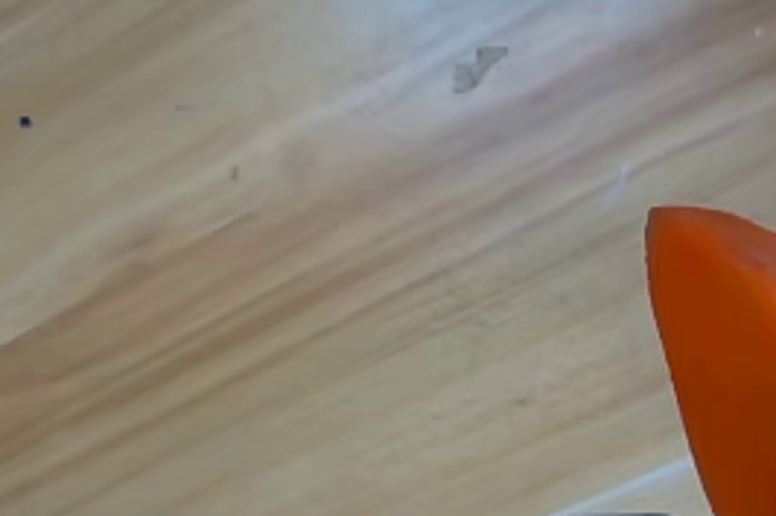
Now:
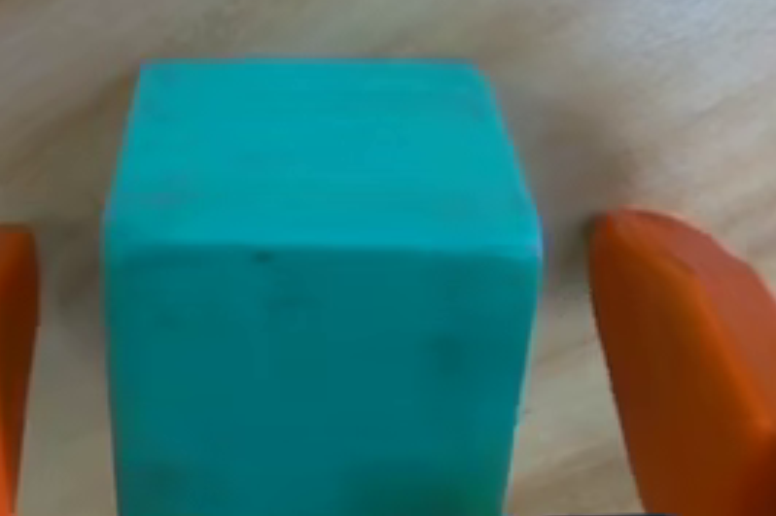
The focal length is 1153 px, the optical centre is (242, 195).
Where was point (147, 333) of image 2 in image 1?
out of view
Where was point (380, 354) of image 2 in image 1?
out of view
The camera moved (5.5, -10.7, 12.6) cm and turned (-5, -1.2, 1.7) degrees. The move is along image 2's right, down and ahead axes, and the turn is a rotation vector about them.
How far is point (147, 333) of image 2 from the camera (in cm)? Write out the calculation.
Match in image 1: out of view, so can't triangulate
Estimated depth ≈ 10.6 cm
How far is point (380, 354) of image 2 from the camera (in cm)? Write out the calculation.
Match in image 1: out of view, so can't triangulate
Estimated depth ≈ 10.7 cm
